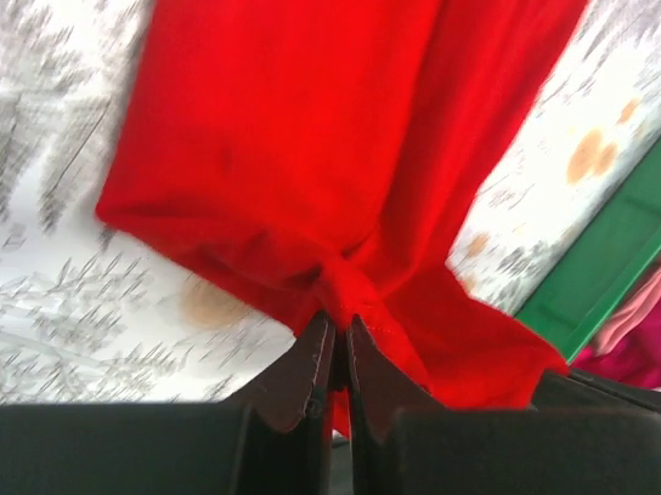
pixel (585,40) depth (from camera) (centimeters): 28.0
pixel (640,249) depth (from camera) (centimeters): 37.4
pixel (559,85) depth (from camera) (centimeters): 28.5
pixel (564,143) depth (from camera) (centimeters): 32.3
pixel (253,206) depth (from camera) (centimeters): 18.3
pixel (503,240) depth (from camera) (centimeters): 33.5
